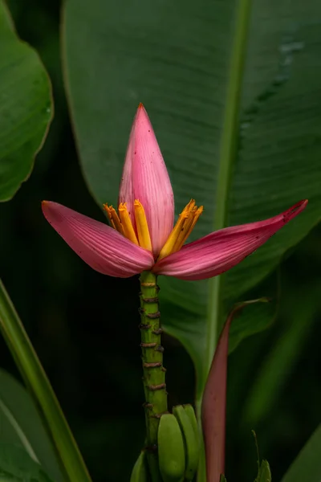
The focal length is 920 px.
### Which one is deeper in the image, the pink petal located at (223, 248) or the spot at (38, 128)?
The spot at (38, 128) is more distant.

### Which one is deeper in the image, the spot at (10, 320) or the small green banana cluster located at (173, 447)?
The spot at (10, 320) is more distant.

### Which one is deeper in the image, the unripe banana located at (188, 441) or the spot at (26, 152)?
The spot at (26, 152) is more distant.

